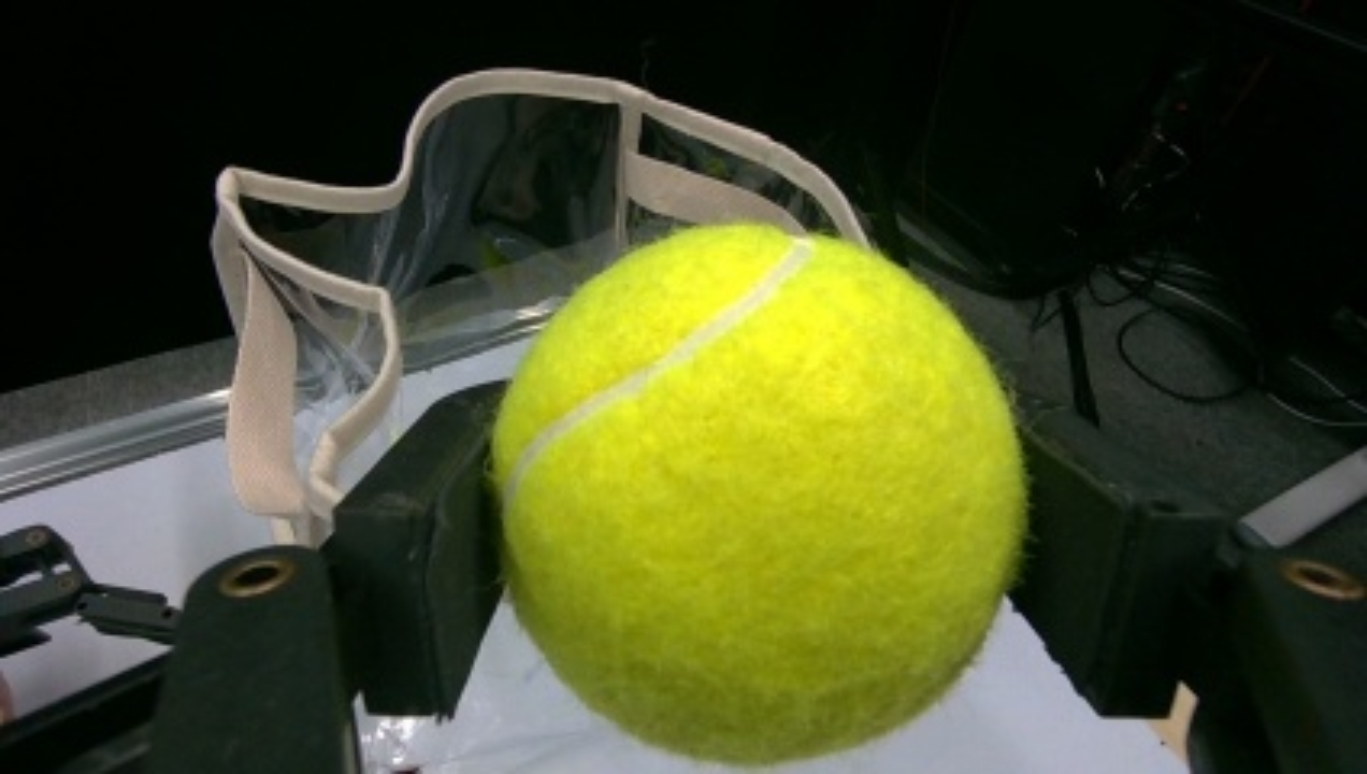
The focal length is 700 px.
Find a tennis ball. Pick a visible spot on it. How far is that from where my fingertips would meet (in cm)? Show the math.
Where the fingertips would meet: at (737, 427), depth ≈ 11.2 cm
Tennis ball: at (756, 472), depth ≈ 6.6 cm
Ahead = object depth - fingertip depth = 6.6 - 11.2 = -4.6 cm
Right of the fingertips ≈ -0.2 cm
Down from the fingertips ≈ 0.2 cm
Total distance = √(ahead² + right² + down²) = √((-4.6)² + (-0.2)² + 0.2²) = 4.6 cm
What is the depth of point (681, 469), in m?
0.07
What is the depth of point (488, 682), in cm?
34.2
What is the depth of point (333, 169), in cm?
113.5
